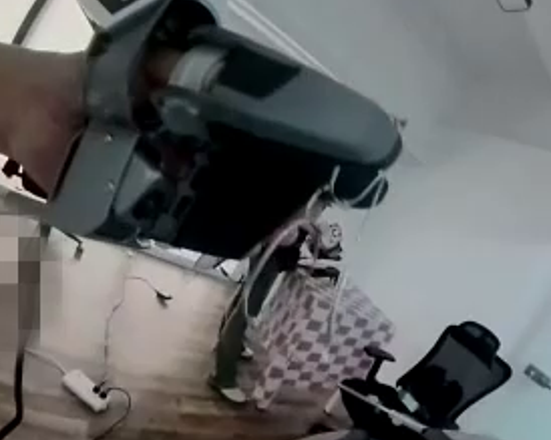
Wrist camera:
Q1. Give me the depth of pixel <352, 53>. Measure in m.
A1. Maybe 2.85 m.

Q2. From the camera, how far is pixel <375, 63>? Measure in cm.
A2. I'd say 292 cm.

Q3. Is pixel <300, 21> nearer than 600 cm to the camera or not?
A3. Yep.

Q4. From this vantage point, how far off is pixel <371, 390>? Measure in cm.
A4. Looks like 168 cm.

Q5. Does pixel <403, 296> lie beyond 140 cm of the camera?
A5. Yep.

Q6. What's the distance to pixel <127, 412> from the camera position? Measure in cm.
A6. Looks like 144 cm.

